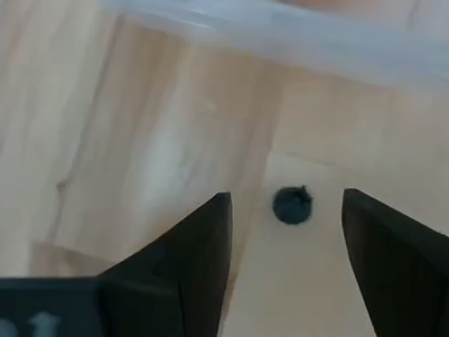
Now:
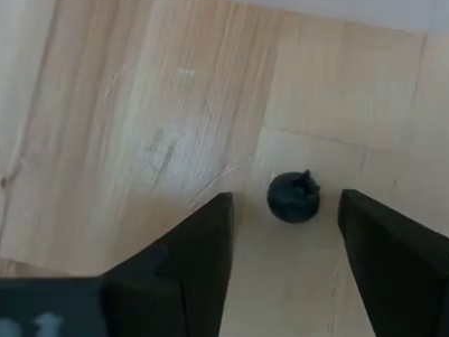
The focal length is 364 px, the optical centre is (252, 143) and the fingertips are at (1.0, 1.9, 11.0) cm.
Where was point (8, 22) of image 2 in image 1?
[70, 61]
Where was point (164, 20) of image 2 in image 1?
[196, 65]
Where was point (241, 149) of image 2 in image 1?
[253, 168]
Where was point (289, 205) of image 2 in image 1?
[289, 211]
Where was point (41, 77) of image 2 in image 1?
[95, 104]
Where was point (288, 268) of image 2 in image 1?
[287, 259]
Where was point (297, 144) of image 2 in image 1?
[295, 166]
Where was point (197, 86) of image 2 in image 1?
[219, 118]
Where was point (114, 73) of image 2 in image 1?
[154, 103]
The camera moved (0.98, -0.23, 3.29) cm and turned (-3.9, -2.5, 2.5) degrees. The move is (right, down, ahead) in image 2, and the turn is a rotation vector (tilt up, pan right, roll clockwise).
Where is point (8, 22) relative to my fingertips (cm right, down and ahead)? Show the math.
Match in image 1: (70, 61)
Lens distortion: small
Corrected for the turn = (70, 61) rotated by (3.9, 2.5, -2.5) degrees = (83, 44)
Shift in x = 83 - 8 = 75 px
Pixels from centre = 83 - 252 = -169 px
Depth = (focal length × move right - pixels from centre × move ahead) / shift = (364 × 0.98 - (-169) × 3.29) / 75 = (356.72 - (-556.01)) / 75 = 912.73 / 75 = 12.2 cm
Right of the camera = (x - centre x) × depth / focal length = (8 - 252) × 12.2 / 364 = -8.2 cm
Down from the camera = (y - centre y) × depth / focal length = (22 - 143) × 12.2 / 364 = -4.1 cm
From the fingertips = (right, down, depth) - fingertips = (-8.2, -4.1, 12.2) - (1.0, 1.9, 11.0) = (-9.2, -6.0, 1.2) cm
Is that point where the fingertips would close? no
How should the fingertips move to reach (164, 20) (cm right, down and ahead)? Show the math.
Match in image 1: (196, 65)
Lens distortion: small
Corrected for the turn = (196, 65) rotated by (3.9, 2.5, -2.5) degrees = (207, 41)
Shift in x = 207 - 164 = 43 px
Pixels from centre = 207 - 252 = -45 px
Depth = (focal length × move right - pixels from centre × move ahead) / shift = (364 × 0.98 - (-45) × 3.29) / 43 = (356.72 - (-148.05)) / 43 = 504.77 / 43 = 11.7 cm
Right of the camera = (x - centre x) × depth / focal length = (164 - 252) × 11.7 / 364 = -2.8 cm
Down from the camera = (y - centre y) × depth / focal length = (20 - 143) × 11.7 / 364 = -4.0 cm
From the fingertips = (right, down, depth) - fingertips = (-2.8, -4.0, 11.7) - (1.0, 1.9, 11.0) = (-3.8, -5.9, 0.7) cm
Is that point where the fingertips would close? no
